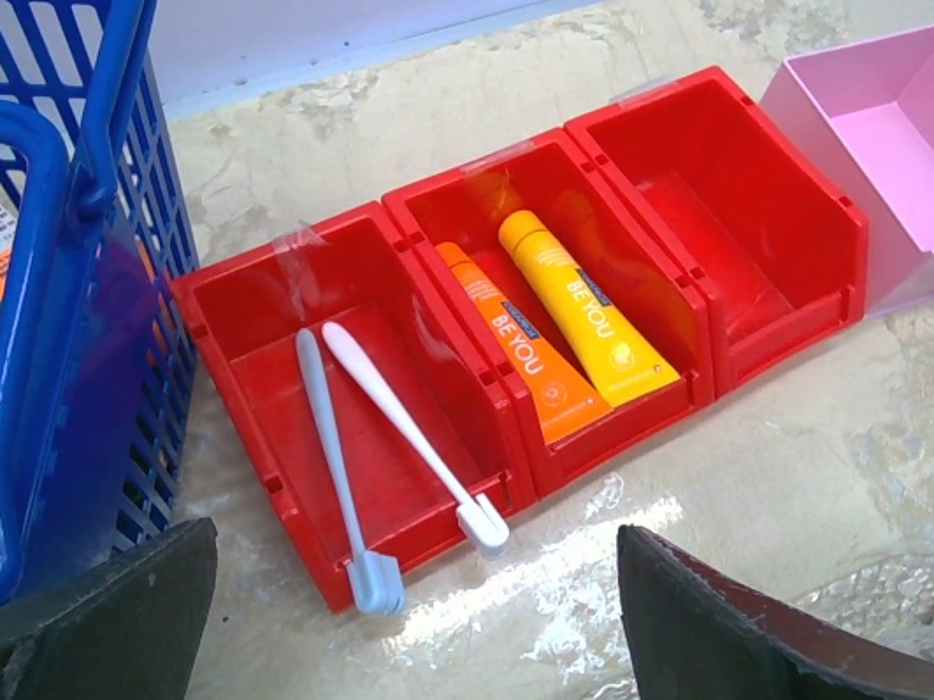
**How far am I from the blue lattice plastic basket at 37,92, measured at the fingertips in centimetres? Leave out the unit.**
29.7

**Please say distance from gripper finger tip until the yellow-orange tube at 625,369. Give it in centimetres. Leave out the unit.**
25.6

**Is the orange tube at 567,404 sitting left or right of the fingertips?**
right

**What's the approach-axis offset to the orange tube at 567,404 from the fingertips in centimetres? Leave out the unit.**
17.0

